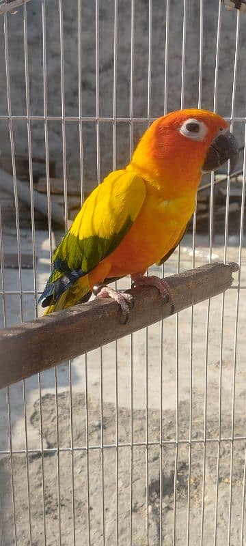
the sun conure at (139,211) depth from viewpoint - 54.7 cm.
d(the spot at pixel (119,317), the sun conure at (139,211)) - 8.3 cm.
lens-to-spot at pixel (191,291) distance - 57.7 cm.
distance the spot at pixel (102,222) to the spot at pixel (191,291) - 8.5 cm.
